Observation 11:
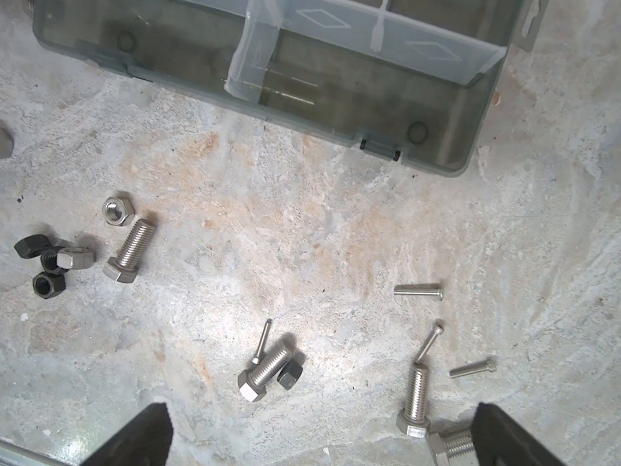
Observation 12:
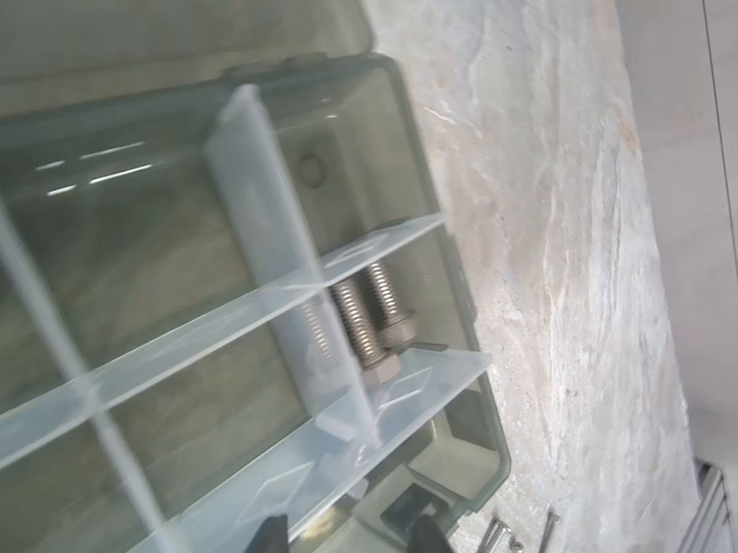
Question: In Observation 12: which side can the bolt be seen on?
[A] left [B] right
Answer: B

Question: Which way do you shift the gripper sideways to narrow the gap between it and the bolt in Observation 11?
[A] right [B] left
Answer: B

